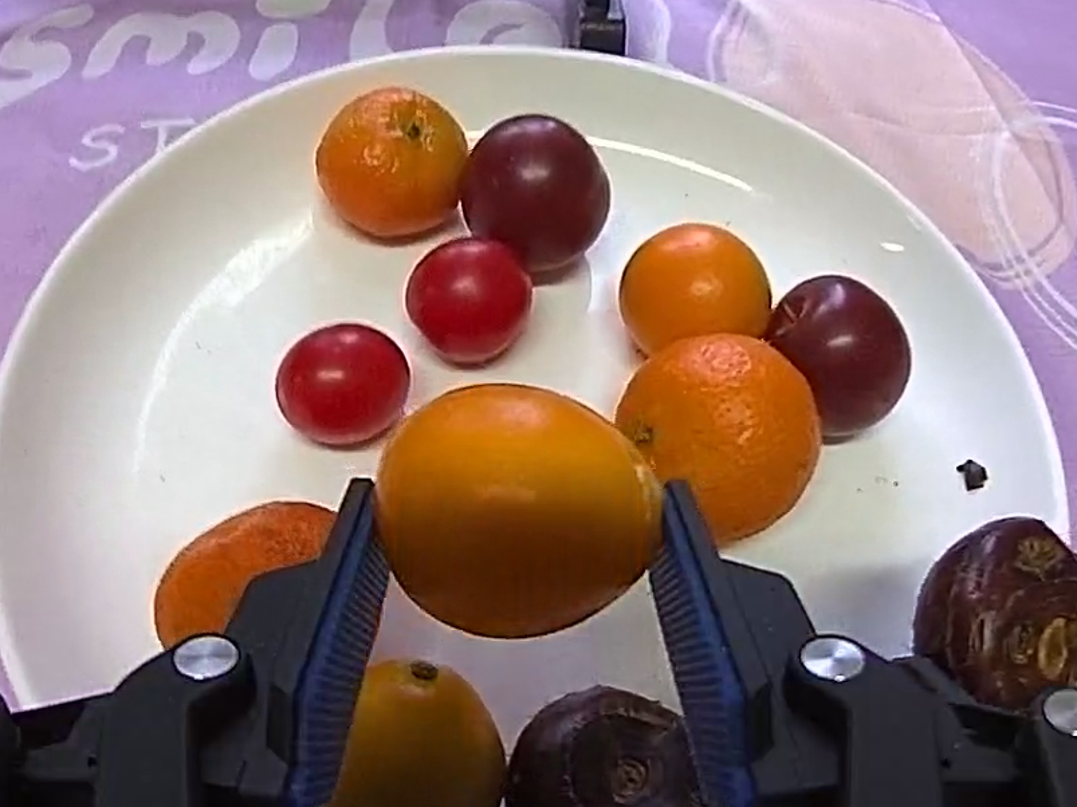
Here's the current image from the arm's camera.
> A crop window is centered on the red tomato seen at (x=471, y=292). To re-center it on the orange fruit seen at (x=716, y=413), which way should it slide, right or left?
Right.
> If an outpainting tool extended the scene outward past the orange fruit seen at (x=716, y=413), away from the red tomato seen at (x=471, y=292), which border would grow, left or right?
Right.
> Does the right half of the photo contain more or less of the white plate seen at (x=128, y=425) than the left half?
Less.
